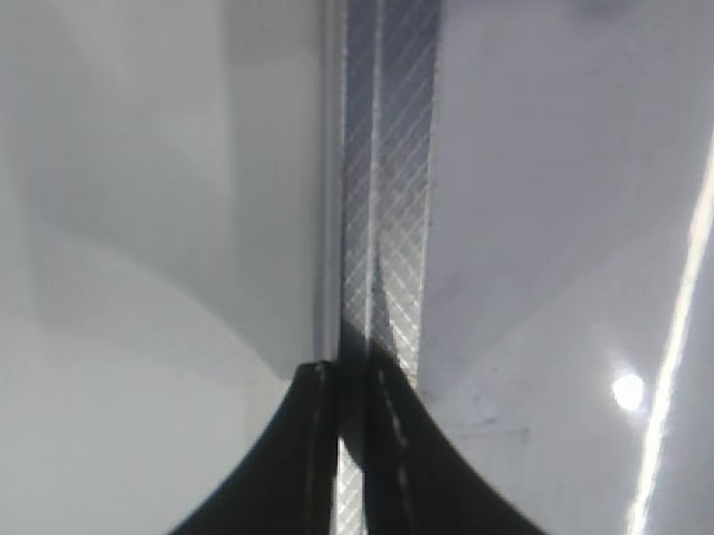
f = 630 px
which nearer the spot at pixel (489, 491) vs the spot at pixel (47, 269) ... the spot at pixel (489, 491)
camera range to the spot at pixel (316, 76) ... 10.2 centimeters
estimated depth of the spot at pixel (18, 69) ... 9.2 centimeters
